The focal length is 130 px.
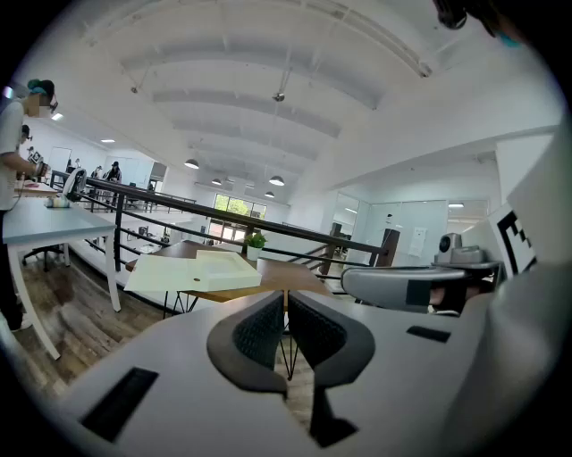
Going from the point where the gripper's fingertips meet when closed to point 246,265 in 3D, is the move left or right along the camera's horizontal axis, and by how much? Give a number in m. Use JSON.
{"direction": "left", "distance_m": 0.208}

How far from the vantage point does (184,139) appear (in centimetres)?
379.1

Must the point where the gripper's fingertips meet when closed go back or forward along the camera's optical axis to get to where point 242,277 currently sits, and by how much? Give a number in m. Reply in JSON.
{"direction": "forward", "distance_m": 0.416}

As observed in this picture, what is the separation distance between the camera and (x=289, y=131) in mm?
3293

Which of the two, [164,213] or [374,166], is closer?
[374,166]

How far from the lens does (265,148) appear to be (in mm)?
4177

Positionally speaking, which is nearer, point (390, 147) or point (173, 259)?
point (173, 259)

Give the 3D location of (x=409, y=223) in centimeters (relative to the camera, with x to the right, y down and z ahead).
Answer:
(325.9, -8.1, 280.4)

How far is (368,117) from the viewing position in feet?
6.695

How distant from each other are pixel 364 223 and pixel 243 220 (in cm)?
433.7

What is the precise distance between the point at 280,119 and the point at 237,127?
4.504 ft

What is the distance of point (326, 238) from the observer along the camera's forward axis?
47.50 inches

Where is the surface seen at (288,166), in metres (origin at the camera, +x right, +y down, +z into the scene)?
(0.116, -2.345, 4.983)

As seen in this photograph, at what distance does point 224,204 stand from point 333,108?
17.319 feet

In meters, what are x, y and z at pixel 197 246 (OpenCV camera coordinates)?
(-0.620, 0.142, 0.849)

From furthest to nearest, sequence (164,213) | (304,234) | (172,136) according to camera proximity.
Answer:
(164,213)
(172,136)
(304,234)

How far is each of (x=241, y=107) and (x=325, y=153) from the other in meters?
2.663

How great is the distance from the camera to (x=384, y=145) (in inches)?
66.38

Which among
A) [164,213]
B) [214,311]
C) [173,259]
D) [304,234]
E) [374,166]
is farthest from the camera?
[164,213]

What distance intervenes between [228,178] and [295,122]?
392.3 centimetres

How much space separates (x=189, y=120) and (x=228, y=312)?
5110mm

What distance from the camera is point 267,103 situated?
2495 millimetres

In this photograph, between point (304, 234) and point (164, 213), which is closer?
point (304, 234)

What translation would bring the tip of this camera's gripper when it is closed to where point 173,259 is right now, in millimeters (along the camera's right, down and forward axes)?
(-572, 113, 452)

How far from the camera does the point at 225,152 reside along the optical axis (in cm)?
459.4

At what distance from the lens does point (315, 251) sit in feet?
9.008

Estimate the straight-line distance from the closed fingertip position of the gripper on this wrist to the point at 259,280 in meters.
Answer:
0.530
